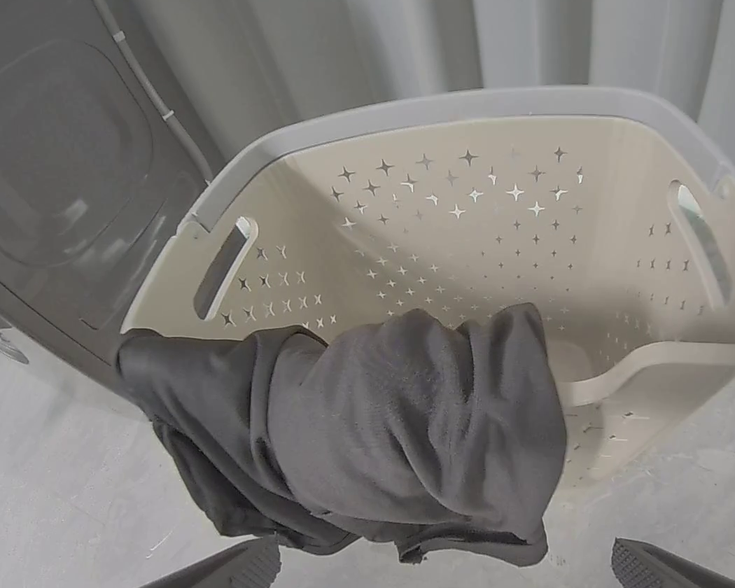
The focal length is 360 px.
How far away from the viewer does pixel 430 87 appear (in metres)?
0.569

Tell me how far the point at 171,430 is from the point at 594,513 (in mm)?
443

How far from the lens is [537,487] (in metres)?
0.145

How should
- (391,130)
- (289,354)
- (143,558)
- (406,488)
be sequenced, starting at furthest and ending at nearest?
(143,558) → (391,130) → (289,354) → (406,488)

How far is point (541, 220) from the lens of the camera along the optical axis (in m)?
0.348

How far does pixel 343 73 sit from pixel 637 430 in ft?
2.318

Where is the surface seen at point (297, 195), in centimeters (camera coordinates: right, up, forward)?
(-7.4, 10.4, 38.8)

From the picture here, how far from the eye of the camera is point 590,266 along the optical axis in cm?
36.1

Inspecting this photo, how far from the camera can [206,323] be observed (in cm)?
29.5

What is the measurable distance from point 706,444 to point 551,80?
1.896ft

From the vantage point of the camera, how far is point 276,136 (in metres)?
0.352

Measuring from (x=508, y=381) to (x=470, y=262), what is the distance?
0.979 ft

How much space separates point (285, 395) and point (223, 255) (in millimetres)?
204

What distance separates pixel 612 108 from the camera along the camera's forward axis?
246mm

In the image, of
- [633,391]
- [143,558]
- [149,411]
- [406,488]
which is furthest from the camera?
[143,558]

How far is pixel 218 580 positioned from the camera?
0.225 feet

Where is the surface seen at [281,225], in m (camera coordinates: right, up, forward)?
(-0.091, 0.073, 0.386)

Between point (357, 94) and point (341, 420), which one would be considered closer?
point (341, 420)

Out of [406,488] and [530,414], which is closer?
[530,414]

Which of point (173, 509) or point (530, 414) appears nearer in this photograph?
point (530, 414)

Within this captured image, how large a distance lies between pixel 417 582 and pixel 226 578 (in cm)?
39.9

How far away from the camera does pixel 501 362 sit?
5.71 inches

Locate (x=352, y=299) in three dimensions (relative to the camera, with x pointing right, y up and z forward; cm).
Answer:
(-2.0, -0.7, 49.0)
